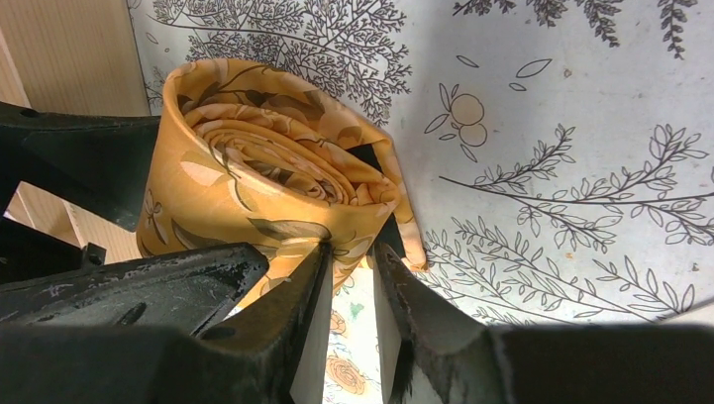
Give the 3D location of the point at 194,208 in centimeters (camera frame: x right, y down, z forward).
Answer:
(-4.8, 0.2, 12.7)

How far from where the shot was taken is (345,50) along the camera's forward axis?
0.142 metres

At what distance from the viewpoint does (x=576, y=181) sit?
118 millimetres

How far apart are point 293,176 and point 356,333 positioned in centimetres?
11.6

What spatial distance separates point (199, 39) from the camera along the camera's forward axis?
18.3cm

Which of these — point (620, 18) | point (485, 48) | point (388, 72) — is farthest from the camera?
point (388, 72)

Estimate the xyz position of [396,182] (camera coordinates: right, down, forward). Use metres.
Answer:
(0.014, -0.007, 0.150)

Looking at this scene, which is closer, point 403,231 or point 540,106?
point 540,106

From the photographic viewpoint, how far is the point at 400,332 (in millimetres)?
74

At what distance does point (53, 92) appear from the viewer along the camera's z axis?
0.626 feet

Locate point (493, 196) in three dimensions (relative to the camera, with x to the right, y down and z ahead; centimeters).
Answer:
(4.3, -0.2, 13.5)

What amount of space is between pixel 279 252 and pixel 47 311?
60 mm

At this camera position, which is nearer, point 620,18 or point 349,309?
point 620,18

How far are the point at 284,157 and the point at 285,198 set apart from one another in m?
0.017

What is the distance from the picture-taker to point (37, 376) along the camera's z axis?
0.031m

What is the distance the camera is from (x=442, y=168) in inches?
5.55

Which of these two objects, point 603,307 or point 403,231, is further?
point 403,231

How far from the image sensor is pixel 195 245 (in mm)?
133

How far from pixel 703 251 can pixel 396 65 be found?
0.317ft

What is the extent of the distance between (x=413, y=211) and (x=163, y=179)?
8.4 centimetres

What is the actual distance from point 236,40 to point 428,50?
0.085m

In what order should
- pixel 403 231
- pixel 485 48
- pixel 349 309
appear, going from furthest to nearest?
pixel 349 309
pixel 403 231
pixel 485 48

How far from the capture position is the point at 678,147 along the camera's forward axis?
0.100 m
